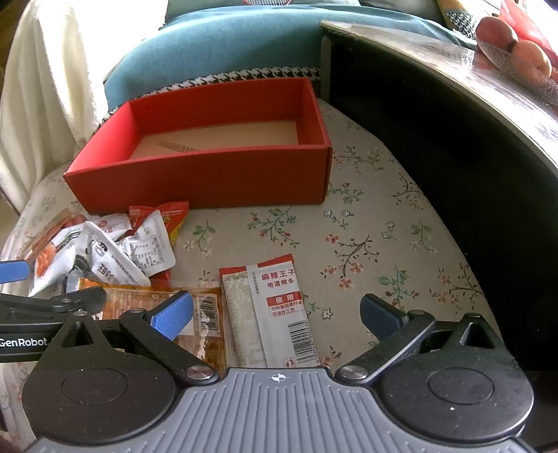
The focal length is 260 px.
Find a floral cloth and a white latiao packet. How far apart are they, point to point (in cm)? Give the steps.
Floral cloth: pixel (376, 236), depth ≈ 23.7 cm
White latiao packet: pixel (287, 340), depth ≈ 18.3 cm
Gap across the image ≈ 11.6 cm
Depth gap = 23.7 − 18.3 = 5.4 cm
Distance = √(gap across the image² + depth gap²) = √(11.6² + 5.4²) = 12.8 cm
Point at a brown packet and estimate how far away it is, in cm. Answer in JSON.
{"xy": [204, 338], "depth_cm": 18.2}
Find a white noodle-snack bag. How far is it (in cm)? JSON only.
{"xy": [150, 250], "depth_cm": 20.3}
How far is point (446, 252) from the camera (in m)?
0.22
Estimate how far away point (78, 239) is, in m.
0.18
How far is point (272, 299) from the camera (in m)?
0.20
